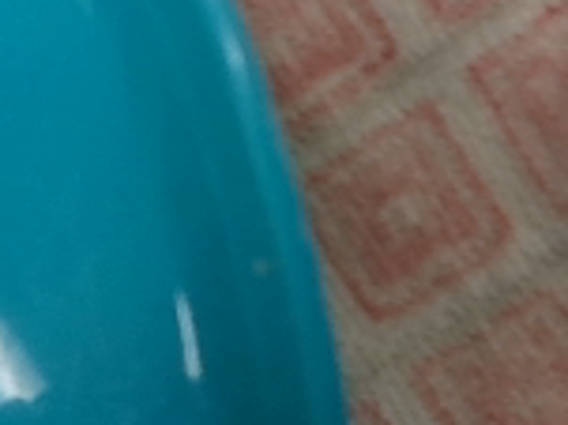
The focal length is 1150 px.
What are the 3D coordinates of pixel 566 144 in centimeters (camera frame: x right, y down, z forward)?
(2.7, -0.7, 11.2)

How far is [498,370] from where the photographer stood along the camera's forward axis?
4.71 inches

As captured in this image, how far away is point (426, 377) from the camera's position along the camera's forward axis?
0.121 meters

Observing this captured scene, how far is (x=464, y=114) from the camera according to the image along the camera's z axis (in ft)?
0.379

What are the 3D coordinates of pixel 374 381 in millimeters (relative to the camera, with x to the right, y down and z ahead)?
(9, 18, 122)

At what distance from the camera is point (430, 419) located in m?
0.122

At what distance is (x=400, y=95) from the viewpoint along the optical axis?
117mm

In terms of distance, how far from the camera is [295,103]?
0.119m

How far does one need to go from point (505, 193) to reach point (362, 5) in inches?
0.93

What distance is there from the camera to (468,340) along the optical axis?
0.119 m

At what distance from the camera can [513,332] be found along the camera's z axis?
0.118 metres

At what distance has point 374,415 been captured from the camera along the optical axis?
12.3 cm

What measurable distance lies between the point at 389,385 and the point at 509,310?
0.015 meters

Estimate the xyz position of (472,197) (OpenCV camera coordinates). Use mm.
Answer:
(19, -2, 116)

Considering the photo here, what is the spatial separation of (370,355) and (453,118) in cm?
2.6
